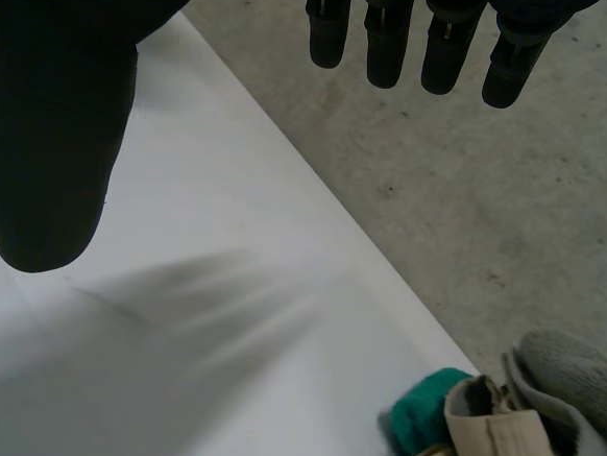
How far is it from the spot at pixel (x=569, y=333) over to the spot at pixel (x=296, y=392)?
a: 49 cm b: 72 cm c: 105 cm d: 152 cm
a
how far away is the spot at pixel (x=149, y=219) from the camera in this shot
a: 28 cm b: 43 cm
a
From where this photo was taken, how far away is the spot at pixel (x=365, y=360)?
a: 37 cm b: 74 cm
a
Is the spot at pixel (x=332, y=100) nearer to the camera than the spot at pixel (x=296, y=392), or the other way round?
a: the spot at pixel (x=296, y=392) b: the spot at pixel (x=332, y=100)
a
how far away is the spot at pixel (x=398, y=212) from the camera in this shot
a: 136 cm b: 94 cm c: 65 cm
c
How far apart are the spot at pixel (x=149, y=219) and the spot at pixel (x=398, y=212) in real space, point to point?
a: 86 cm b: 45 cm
b
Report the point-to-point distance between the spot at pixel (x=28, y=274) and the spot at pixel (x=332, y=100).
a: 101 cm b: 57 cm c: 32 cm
b
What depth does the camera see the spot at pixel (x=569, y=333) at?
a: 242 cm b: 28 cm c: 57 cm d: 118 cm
c
